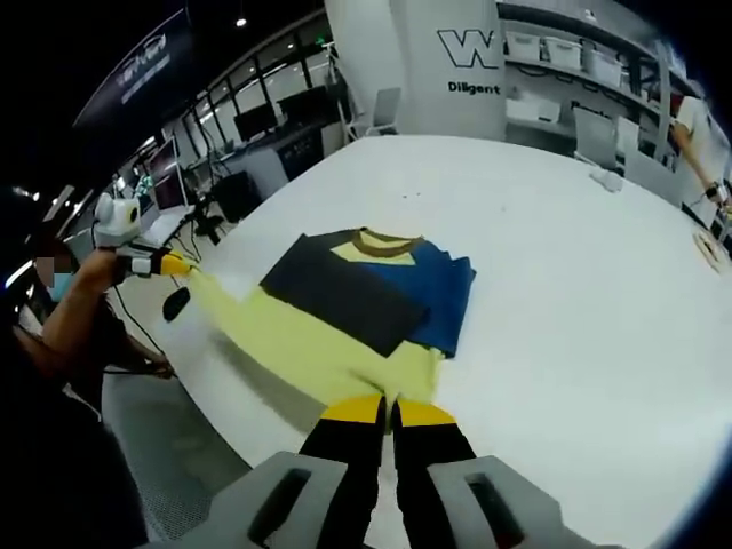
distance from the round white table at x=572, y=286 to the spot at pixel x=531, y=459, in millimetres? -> Approx. 268mm
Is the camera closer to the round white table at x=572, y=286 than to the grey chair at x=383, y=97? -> Yes
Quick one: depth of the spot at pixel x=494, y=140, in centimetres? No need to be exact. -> Approx. 199cm
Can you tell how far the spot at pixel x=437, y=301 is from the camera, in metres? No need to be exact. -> Approx. 0.32m
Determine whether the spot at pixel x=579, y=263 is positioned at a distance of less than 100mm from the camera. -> No
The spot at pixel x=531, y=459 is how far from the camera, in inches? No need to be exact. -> Approx. 7in
